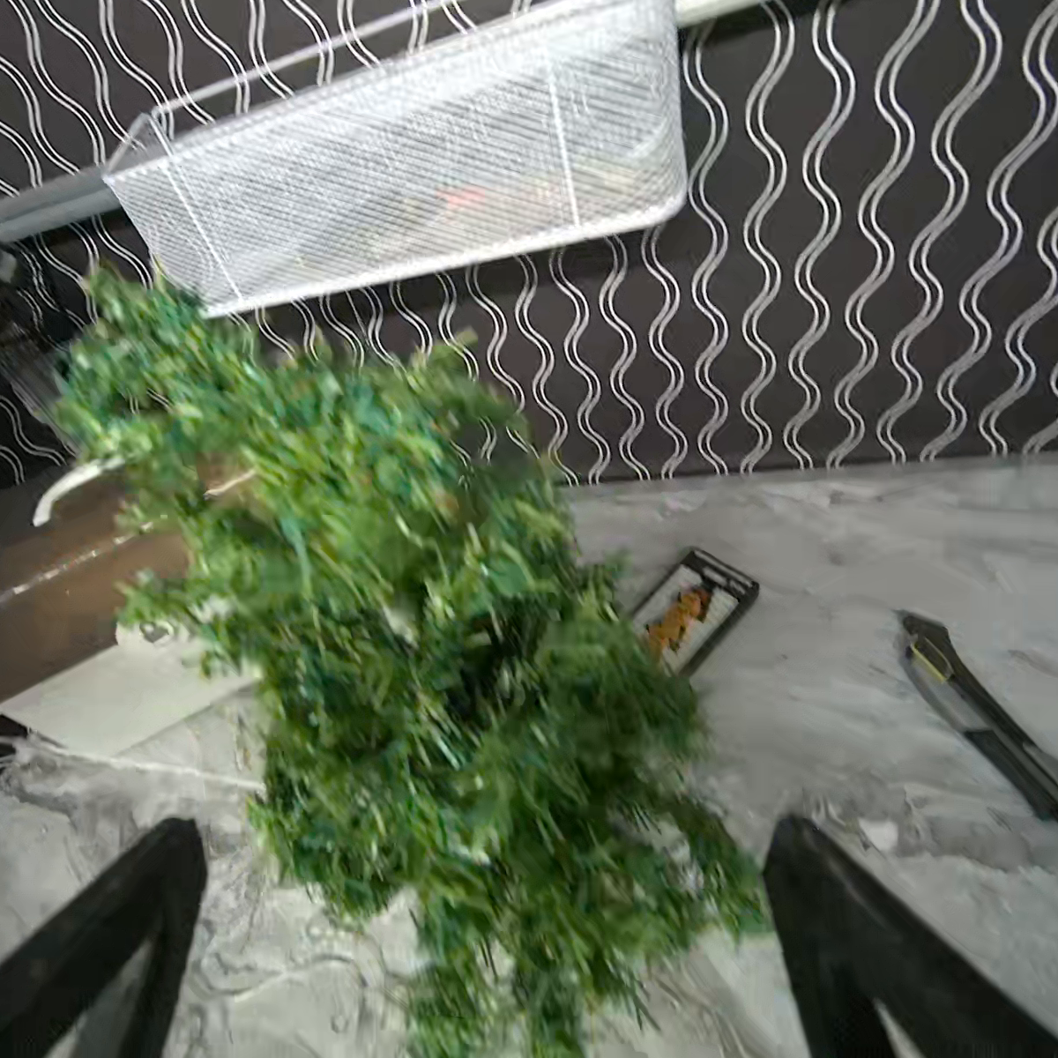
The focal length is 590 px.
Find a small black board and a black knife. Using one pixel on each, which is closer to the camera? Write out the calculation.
Small black board: pixel (695, 609), depth ~ 50.8 cm
Black knife: pixel (993, 724), depth ~ 39.4 cm
Depths: 39.4 < 50.8
Closer to the camera: black knife
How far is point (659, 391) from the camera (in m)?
0.61
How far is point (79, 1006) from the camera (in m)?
0.07
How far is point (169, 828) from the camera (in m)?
0.09
